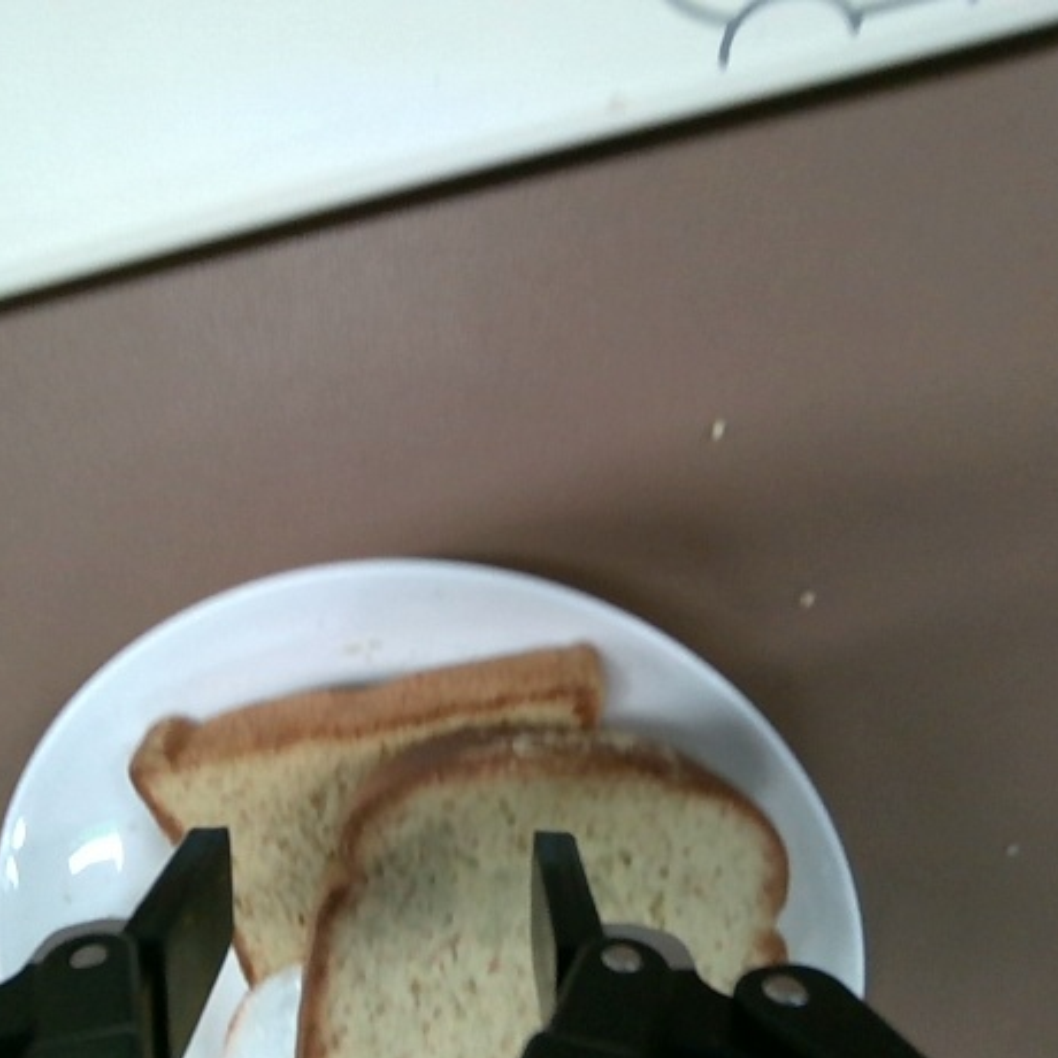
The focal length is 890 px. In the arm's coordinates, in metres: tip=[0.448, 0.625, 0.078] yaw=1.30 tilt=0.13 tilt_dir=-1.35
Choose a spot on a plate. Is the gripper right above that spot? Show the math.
Plate: pixel (463, 608)
Going straight down, the gripper lands at: (406, 816)
Gap right in the image ≈ 0.010 m
Gap up in the image ≈ 0.039 m
Image right, in the arm's axes = (cos(yaw), sin(yaw)) = (cos(1.30), sin(1.30)) = (0.267, 0.964)
Image up, in the arm's axes = (-sin(yaw), cos(yaw)) = (-0.964, 0.267)
Move = gap right × image right + gap up × image up = 0.010 × (0.267, 0.964) + 0.039 × (-0.964, 0.267) = (-0.035, 0.020) m
New position = tip + move = (0.448, 0.625) + (-0.035, 0.020) = (0.413, 0.645) m
Length of the move = √((-0.035)² + 0.020²) = 0.040 m
Lined up (within 0.02 m)? 0.040 ≥ 0.02, so no
